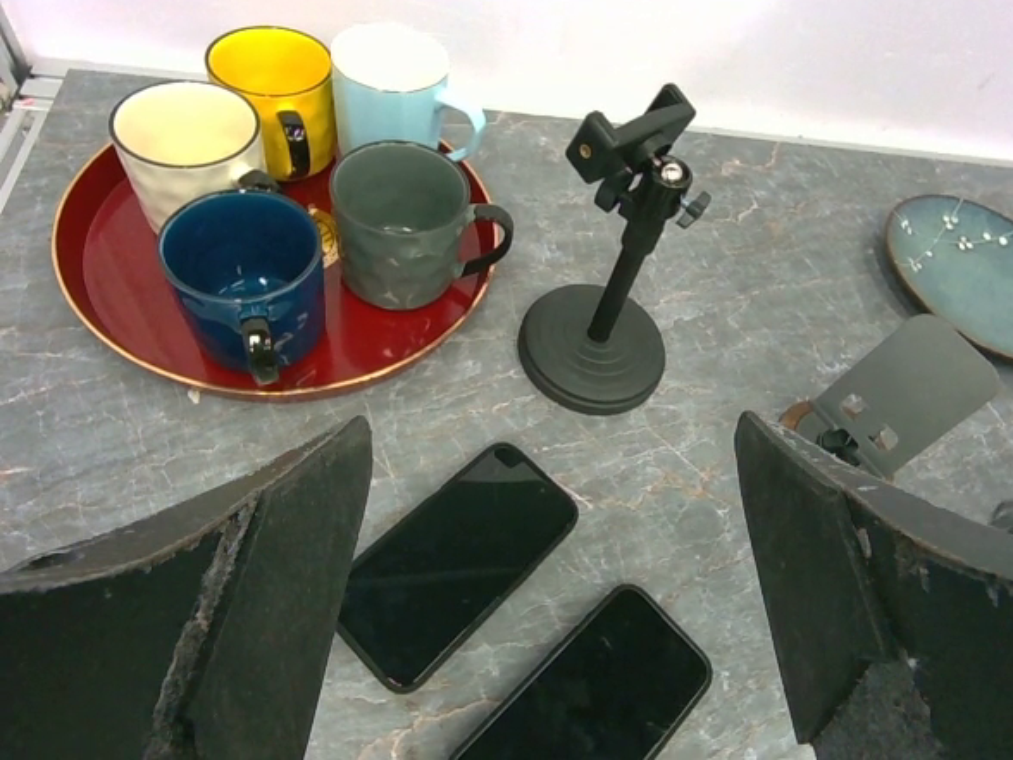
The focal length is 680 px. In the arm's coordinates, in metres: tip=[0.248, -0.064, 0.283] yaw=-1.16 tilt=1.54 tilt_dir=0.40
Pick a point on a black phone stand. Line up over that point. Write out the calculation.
Black phone stand: pixel (591, 350)
Going straight down, the gripper lands at: (452, 687)
Error right in the image ≈ 0.078 m
Error up in the image ≈ 0.221 m
Image right, in the arm's axes = (cos(yaw), sin(yaw)) = (cos(-1.16), sin(-1.16)) = (0.399, -0.917)
Image up, in the arm's axes = (-sin(yaw), cos(yaw)) = (0.917, 0.399)
Move = error right * image right + error up * image up = 0.078 * (0.399, -0.917) + 0.221 * (0.917, 0.399) = (0.234, 0.017) m
New position = tip + move = (0.248, -0.064) + (0.234, 0.017) = (0.482, -0.047) m
Distance to move = sqrt(0.234^2 + 0.017^2) = 0.235 m
Lined up already (within 0.02 m)? 0.235 >= 0.02, so no
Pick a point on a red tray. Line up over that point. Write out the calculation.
Red tray: pixel (116, 290)
Going straight down, the gripper lands at: (452, 687)
Error right in the image ≈ -0.249 m
Error up in the image ≈ 0.232 m
Image right, in the arm's axes = (cos(yaw), sin(yaw)) = (cos(-1.16), sin(-1.16)) = (0.399, -0.917)
Image up, in the arm's axes = (-sin(yaw), cos(yaw)) = (0.917, 0.399)
Move = error right * image right + error up * image up = -0.249 * (0.399, -0.917) + 0.232 * (0.917, 0.399) = (0.113, 0.321) m
New position = tip + move = (0.248, -0.064) + (0.113, 0.321) = (0.361, 0.257) m
Distance to move = sqrt(0.113^2 + 0.321^2) = 0.340 m
Lined up already (within 0.02 m)? 0.340 >= 0.02, so no
